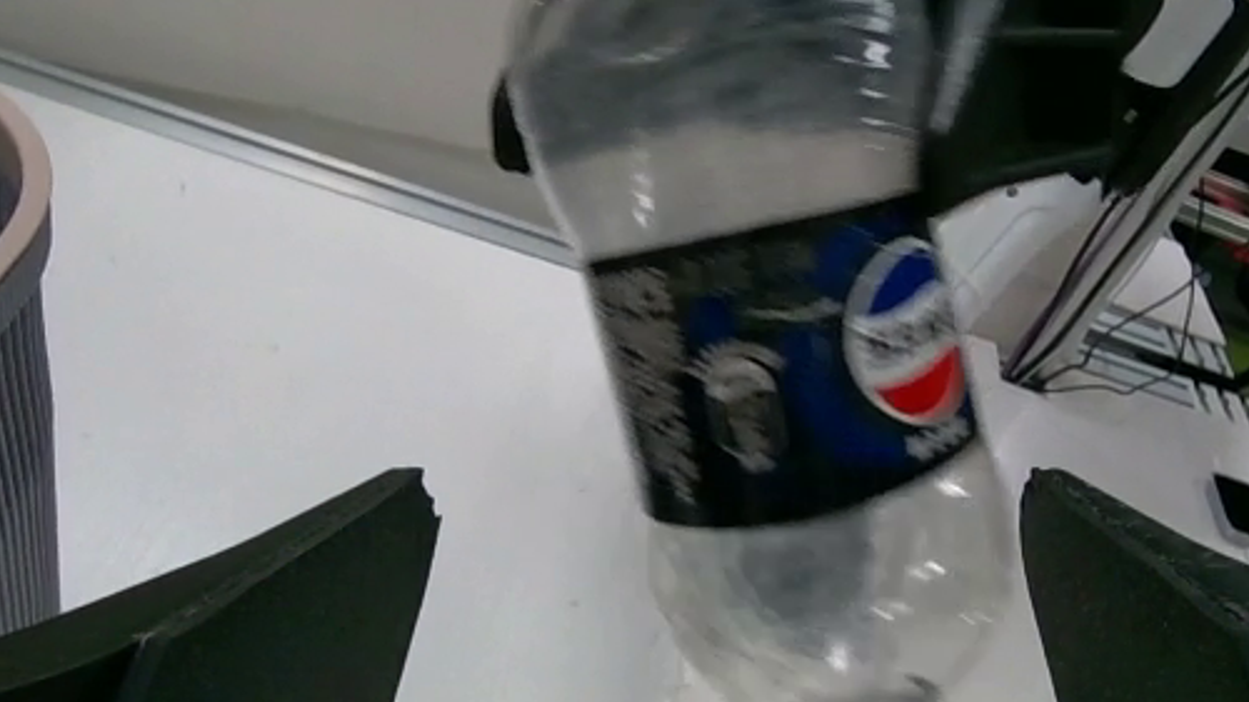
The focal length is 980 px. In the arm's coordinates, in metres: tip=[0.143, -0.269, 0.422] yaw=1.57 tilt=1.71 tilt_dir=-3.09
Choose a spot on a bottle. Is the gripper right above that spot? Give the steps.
Bottle: at (718, 78)
Where the gripper would land: (723, 487)
Offset right in the image ≈ -0.019 m
Offset up in the image ≈ 0.018 m
Image right, in the arm's axes = (cos(yaw), sin(yaw)) = (cos(1.57), sin(1.57)) = (0.001, 1.000)
Image up, in the arm's axes = (-sin(yaw), cos(yaw)) = (-1.000, 0.001)
Move = offset right · image right + offset up · image up = -0.019 · (0.001, 1.000) + 0.018 · (-1.000, 0.001) = (-0.018, -0.019) m
New position = tip + move = (0.143, -0.269) + (-0.018, -0.019) = (0.125, -0.288) m
Distance to move = √((-0.018)² + (-0.019)²) = 0.026 m
Lined up (within 0.02 m)? 0.026 ≥ 0.02, so no
